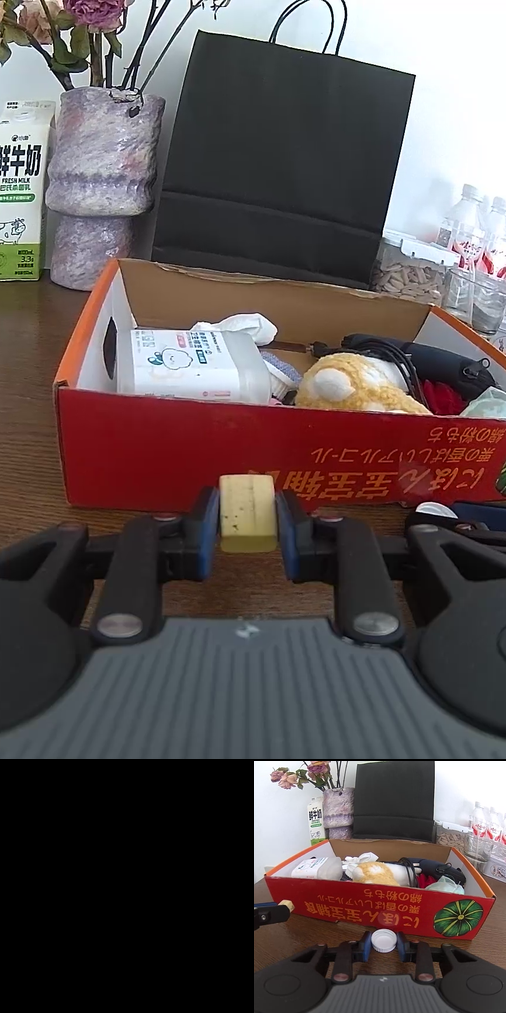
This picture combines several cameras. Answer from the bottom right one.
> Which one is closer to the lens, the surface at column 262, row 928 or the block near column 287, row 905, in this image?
the block near column 287, row 905
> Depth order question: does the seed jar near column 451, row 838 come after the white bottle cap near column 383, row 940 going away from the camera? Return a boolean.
true
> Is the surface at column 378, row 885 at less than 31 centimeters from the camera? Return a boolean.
true
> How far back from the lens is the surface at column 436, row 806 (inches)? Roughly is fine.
approx. 17 inches
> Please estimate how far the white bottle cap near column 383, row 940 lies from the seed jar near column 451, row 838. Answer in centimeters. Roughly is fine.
approx. 37 centimeters
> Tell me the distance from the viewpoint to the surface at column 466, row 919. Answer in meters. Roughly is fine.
approx. 0.14 meters
